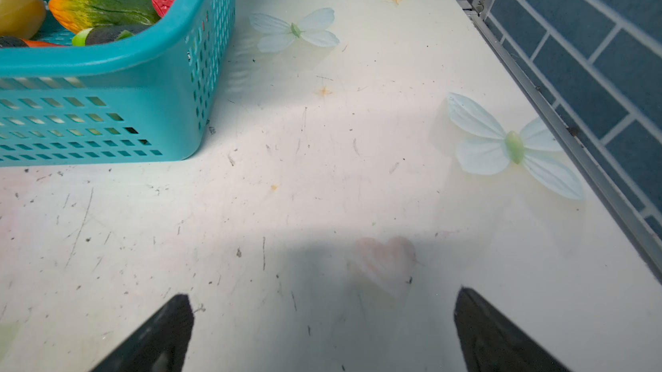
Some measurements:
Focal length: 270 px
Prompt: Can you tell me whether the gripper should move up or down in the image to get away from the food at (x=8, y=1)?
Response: down

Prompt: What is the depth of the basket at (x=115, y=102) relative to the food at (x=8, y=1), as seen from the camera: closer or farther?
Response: closer

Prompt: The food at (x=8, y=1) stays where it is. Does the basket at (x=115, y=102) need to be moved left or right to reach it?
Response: left

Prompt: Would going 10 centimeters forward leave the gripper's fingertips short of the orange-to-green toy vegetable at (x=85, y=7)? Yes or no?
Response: yes

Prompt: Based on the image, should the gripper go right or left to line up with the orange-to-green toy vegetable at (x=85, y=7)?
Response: left

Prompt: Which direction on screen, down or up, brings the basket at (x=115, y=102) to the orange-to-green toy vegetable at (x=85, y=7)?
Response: up

